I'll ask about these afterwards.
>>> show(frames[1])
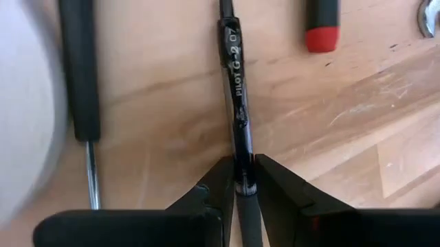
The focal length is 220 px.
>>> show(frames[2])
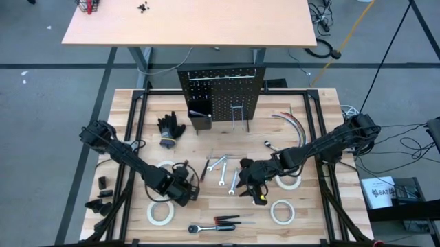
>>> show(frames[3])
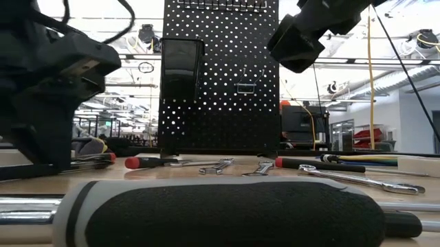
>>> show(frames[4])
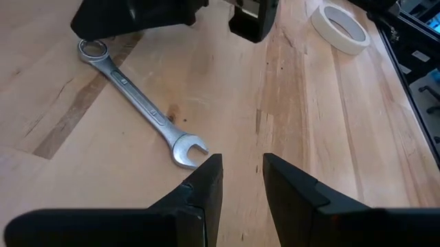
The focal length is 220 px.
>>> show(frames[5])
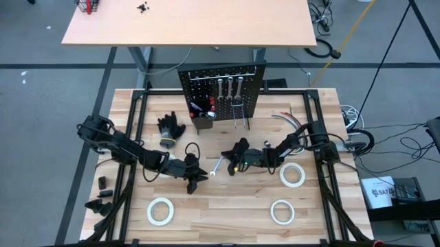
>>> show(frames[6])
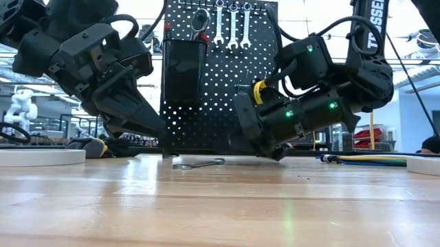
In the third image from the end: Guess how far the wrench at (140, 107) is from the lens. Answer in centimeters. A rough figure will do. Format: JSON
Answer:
{"value_cm": 16}
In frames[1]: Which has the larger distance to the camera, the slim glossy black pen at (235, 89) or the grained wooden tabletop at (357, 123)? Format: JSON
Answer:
{"value": "grained wooden tabletop"}
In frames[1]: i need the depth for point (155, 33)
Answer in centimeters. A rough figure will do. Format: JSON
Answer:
{"value_cm": 8}
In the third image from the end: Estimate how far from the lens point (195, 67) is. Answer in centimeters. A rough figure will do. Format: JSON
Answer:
{"value_cm": 20}
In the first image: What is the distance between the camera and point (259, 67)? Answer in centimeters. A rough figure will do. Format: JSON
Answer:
{"value_cm": 9}
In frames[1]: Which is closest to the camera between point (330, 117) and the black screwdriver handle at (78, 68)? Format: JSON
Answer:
{"value": "black screwdriver handle at (78, 68)"}
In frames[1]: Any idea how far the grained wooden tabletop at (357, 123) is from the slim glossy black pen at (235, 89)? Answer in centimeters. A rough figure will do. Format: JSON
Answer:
{"value_cm": 7}
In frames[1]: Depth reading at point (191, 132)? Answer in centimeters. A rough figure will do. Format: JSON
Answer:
{"value_cm": 9}
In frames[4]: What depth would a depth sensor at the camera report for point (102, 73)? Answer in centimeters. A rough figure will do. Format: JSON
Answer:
{"value_cm": 16}
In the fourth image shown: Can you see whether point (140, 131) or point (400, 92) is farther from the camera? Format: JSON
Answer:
{"value": "point (400, 92)"}
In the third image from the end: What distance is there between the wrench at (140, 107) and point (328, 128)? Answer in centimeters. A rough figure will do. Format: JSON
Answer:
{"value_cm": 18}
